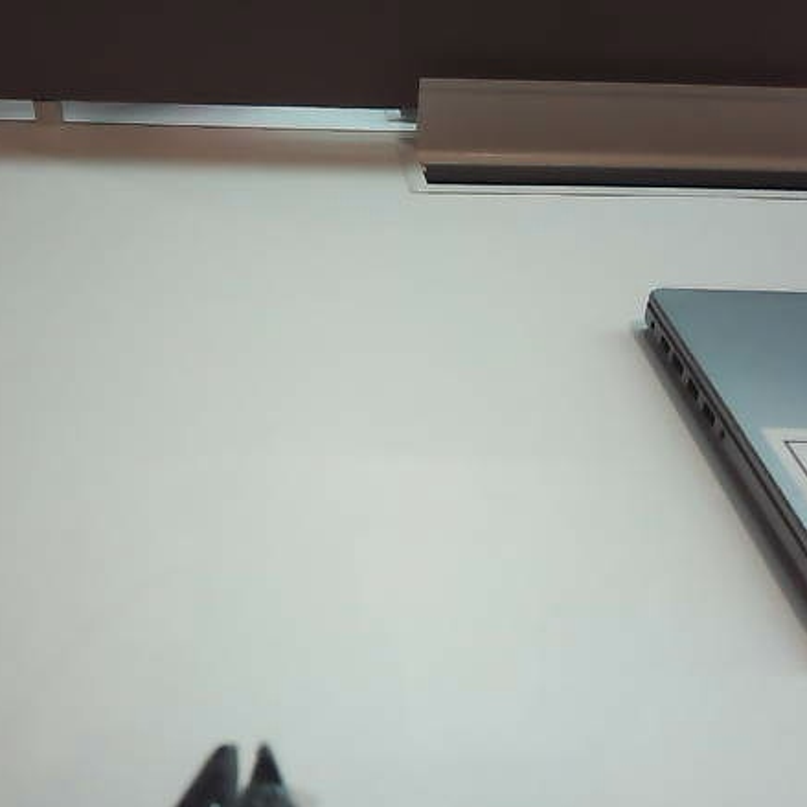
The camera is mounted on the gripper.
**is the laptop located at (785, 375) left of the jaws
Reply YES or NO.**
NO.

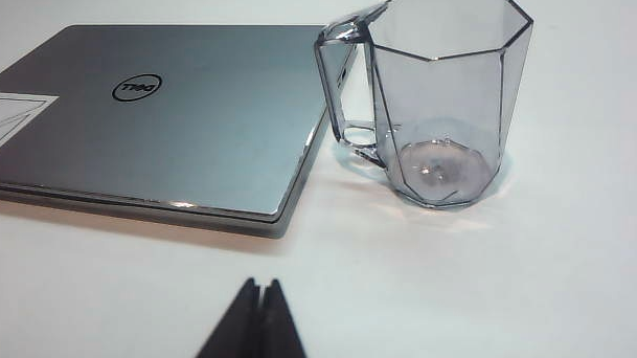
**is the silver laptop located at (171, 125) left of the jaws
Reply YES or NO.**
YES.

